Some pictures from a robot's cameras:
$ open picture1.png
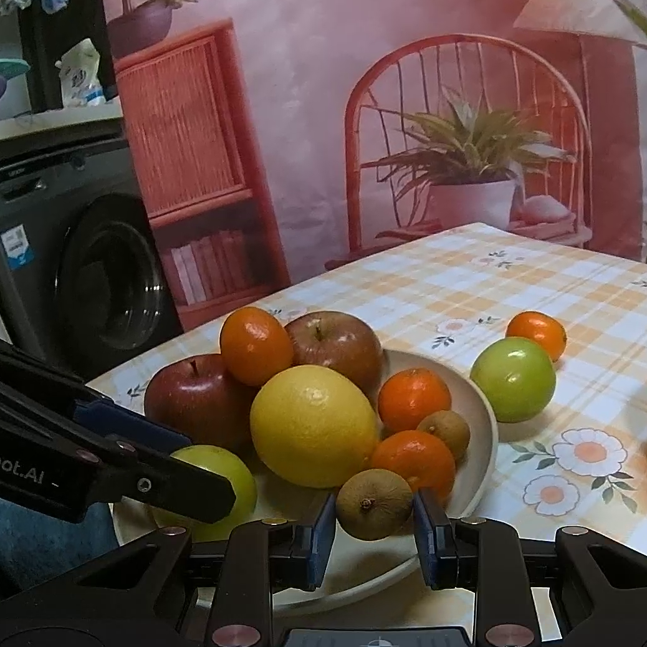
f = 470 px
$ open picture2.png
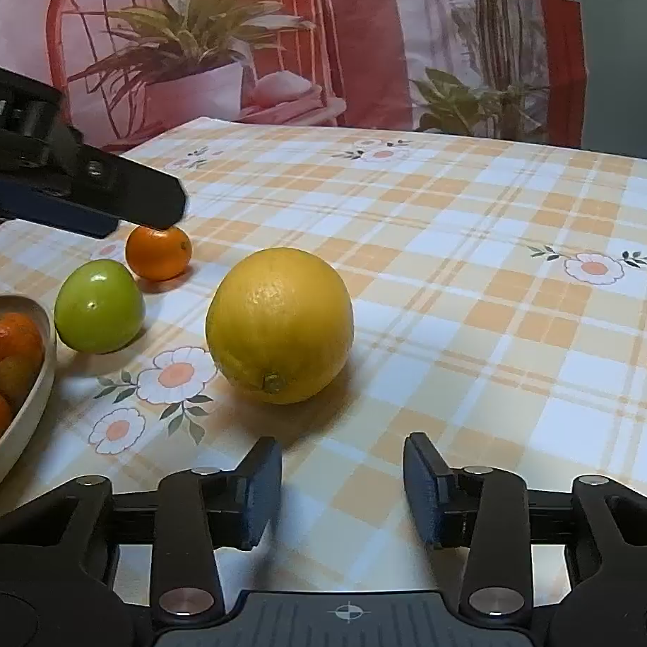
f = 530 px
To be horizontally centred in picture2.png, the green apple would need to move right.
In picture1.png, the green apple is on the right.
